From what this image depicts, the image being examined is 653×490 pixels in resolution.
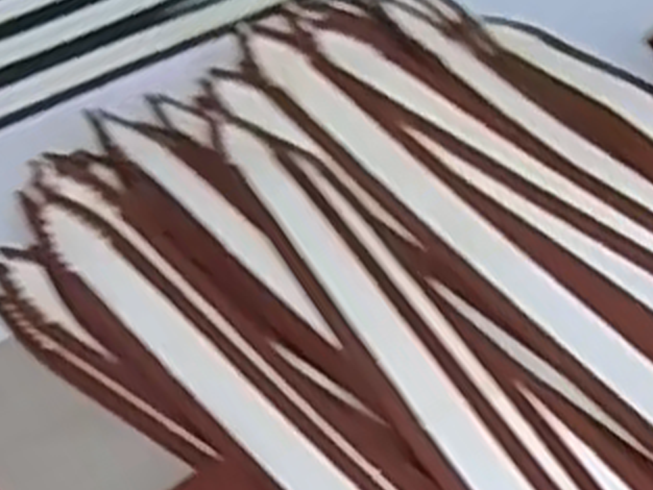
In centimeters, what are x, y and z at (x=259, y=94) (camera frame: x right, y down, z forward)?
(-3.4, -7.5, 60.9)

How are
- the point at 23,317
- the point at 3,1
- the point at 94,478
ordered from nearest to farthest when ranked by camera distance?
the point at 94,478 < the point at 23,317 < the point at 3,1

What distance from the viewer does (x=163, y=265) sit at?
1.728 ft

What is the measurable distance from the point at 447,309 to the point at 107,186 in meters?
0.16

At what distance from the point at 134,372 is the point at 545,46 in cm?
29.7

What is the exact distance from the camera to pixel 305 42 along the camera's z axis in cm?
63.2

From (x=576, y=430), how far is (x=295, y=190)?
0.17 meters

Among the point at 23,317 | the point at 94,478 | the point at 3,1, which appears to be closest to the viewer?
the point at 94,478

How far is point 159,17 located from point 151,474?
32.8cm

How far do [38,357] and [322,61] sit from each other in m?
0.21

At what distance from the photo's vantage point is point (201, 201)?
0.54 meters

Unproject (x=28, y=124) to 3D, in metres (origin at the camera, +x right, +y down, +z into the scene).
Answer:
(-0.159, -0.065, 0.631)

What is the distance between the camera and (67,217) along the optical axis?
535 mm

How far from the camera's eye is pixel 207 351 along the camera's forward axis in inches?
20.01

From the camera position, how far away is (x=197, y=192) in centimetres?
54.1

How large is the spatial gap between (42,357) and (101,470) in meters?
0.07

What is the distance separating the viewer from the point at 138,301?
0.52 meters

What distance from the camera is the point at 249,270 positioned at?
52.1 cm

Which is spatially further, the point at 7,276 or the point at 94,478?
the point at 7,276

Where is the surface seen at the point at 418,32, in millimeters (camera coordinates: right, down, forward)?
(47, -111, 648)

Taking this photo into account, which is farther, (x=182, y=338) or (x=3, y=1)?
(x=3, y=1)

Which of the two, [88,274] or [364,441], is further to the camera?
[88,274]

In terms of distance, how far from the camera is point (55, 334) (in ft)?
1.71
